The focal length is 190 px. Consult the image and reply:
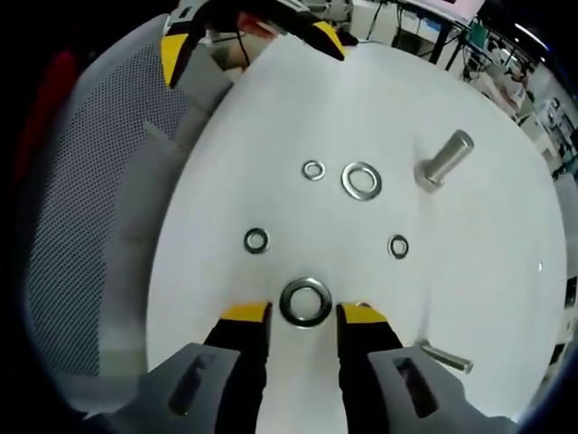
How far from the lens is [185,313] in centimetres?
12.2

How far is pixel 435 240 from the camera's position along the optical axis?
13.4cm

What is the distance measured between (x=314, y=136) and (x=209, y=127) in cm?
11.5

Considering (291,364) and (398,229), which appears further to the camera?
(398,229)

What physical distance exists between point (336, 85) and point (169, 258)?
268 mm

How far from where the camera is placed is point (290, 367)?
109mm

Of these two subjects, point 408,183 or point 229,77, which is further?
point 229,77

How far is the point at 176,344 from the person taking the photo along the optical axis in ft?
0.37

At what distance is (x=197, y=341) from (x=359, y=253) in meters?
0.14

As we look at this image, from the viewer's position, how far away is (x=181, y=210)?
0.15 metres

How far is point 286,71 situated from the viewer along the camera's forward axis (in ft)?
0.69

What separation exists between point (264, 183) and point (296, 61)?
235 mm

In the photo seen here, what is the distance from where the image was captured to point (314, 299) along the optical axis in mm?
125

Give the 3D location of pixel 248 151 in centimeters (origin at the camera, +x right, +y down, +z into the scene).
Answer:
(-4.3, -6.4, 16.4)

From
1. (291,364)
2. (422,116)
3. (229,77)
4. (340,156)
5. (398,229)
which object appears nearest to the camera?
(291,364)

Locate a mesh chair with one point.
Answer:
(100,199)

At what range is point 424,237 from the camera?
0.14m

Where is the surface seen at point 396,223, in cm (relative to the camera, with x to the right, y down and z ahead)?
(8.2, 0.2, 14.0)
